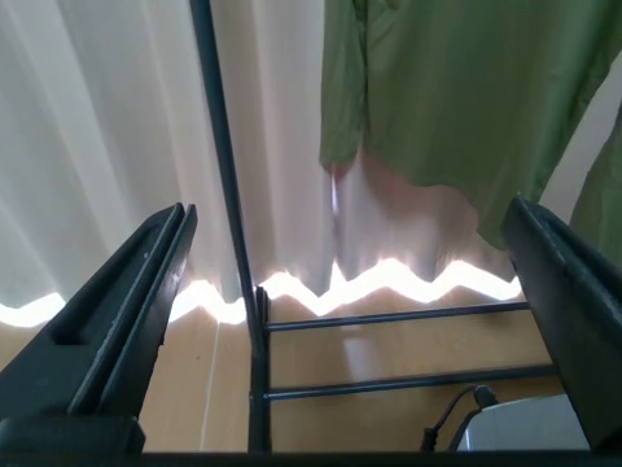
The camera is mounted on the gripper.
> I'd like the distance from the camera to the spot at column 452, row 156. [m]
The depth is 0.598 metres.
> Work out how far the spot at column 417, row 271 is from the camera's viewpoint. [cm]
That's 100.5 centimetres.
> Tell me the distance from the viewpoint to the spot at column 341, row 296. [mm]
Estimated at 1020 millimetres.
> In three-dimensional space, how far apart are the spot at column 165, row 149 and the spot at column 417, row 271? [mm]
It's about 618 millimetres.
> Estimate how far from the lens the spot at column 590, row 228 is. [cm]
It's 46.6 centimetres away.
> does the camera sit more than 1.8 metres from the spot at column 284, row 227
no
